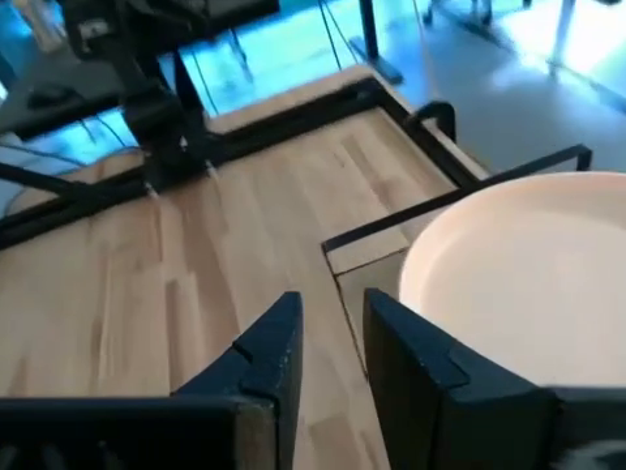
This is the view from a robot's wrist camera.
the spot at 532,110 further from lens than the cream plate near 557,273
yes

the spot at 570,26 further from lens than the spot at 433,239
yes

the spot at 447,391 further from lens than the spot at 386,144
no

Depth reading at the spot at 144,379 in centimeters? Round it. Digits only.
46

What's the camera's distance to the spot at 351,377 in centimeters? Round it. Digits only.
42

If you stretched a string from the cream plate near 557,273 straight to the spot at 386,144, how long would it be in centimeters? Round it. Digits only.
44

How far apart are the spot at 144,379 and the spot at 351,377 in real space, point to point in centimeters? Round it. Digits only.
23

